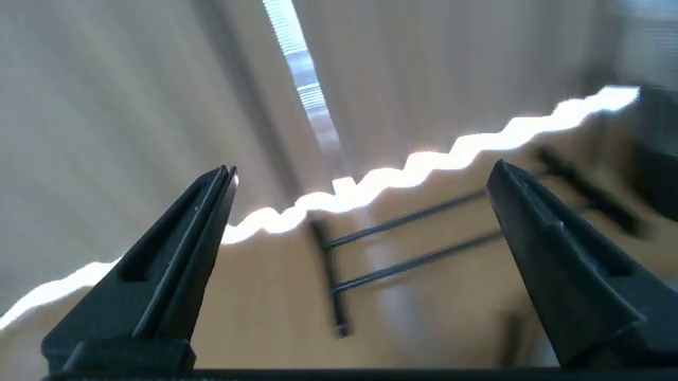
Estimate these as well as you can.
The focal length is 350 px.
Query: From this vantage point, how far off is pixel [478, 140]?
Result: approximately 46.7 in
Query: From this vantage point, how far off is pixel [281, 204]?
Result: approximately 46.5 in
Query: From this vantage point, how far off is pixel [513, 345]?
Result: approximately 29.6 in
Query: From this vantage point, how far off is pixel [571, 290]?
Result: approximately 5.4 in
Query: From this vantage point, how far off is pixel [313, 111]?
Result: approximately 39.2 in
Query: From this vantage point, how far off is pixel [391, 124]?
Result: approximately 42.3 in
